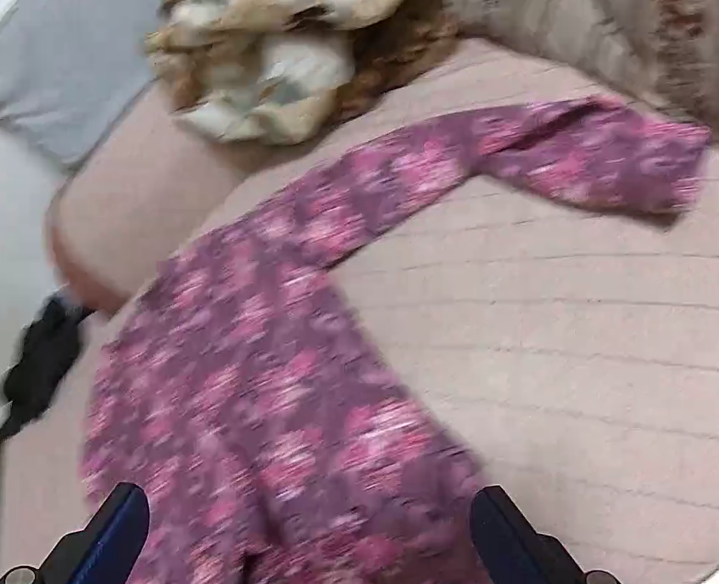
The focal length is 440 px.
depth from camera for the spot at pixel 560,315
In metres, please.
About 0.247m
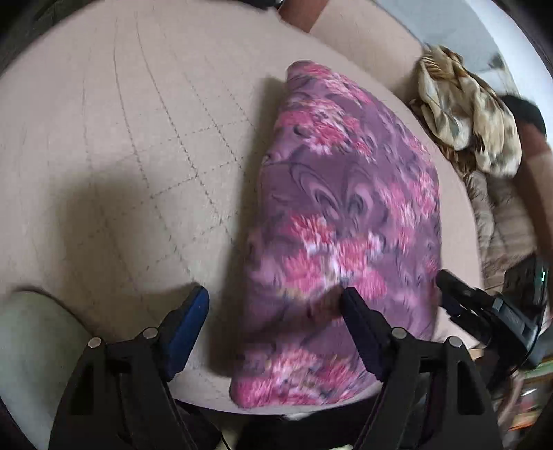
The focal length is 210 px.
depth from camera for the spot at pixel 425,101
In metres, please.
About 0.411m
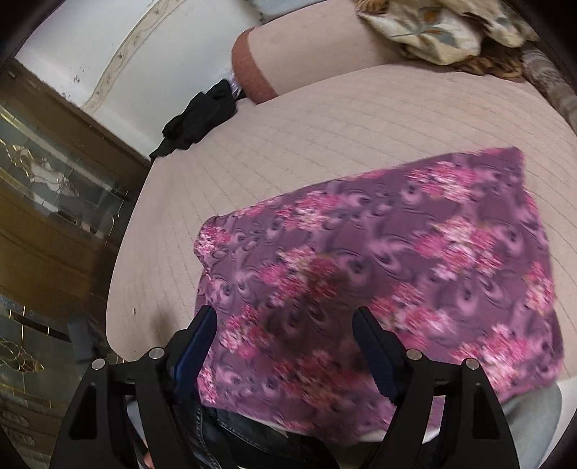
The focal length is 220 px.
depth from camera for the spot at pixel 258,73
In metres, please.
About 0.477m
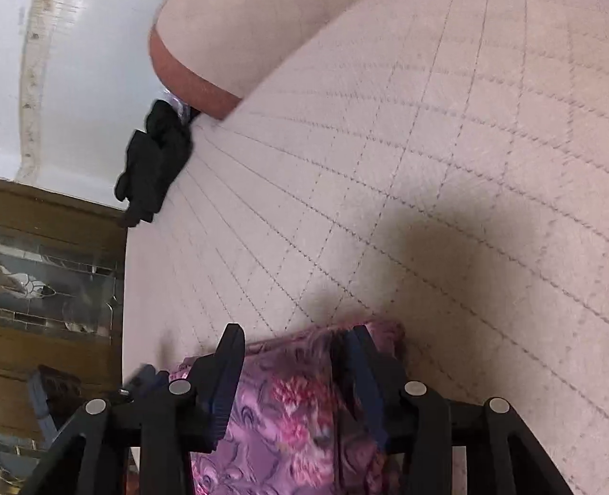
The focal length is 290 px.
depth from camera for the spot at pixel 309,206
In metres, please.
About 0.229m
